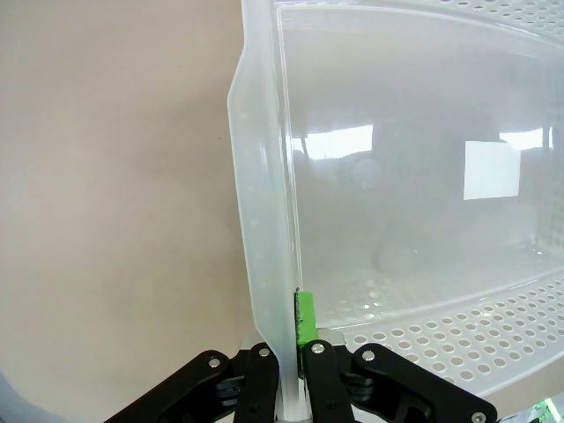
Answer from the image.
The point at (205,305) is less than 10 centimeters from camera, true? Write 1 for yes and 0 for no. 0
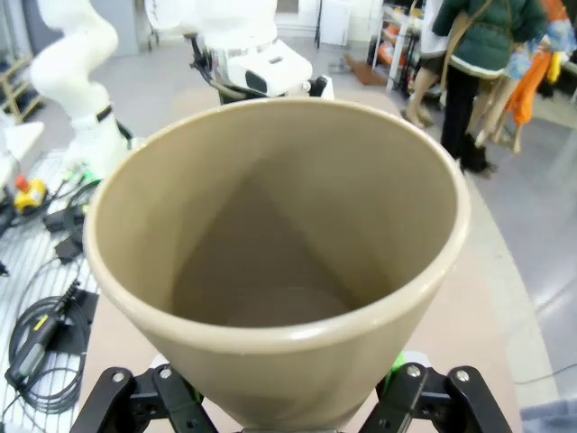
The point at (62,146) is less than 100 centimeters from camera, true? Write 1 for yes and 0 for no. 0
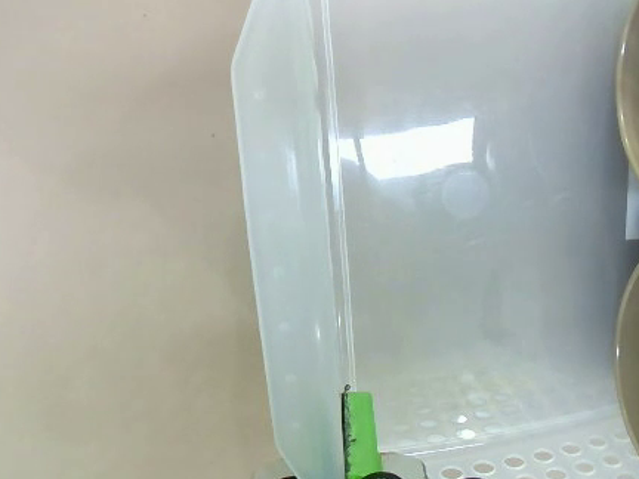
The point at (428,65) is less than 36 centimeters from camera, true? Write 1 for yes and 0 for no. 1
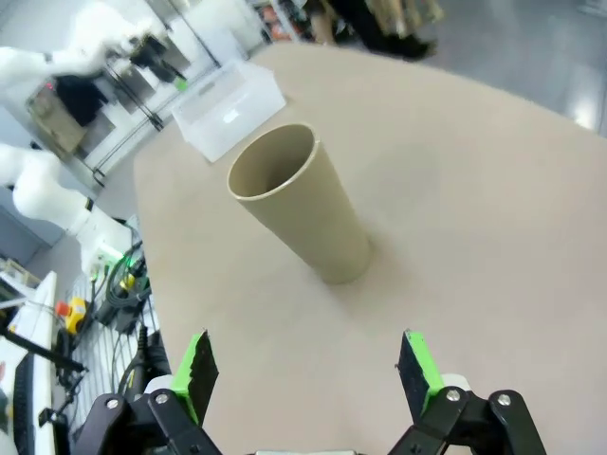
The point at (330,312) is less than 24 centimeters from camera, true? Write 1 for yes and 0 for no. 0
